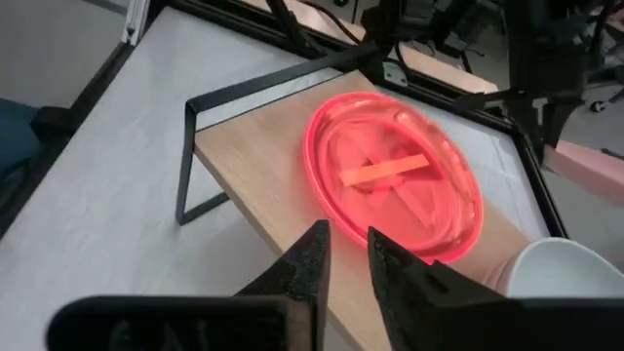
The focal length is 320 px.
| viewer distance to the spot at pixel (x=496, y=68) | 2751mm |
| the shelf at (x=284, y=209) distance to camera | 210mm |
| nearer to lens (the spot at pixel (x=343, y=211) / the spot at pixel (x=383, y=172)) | the spot at pixel (x=343, y=211) |
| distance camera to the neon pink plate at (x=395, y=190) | 247mm |
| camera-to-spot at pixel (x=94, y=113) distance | 356mm |
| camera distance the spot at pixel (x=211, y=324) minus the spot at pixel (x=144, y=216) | -280mm |
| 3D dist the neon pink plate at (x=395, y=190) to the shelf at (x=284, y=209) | 92mm |
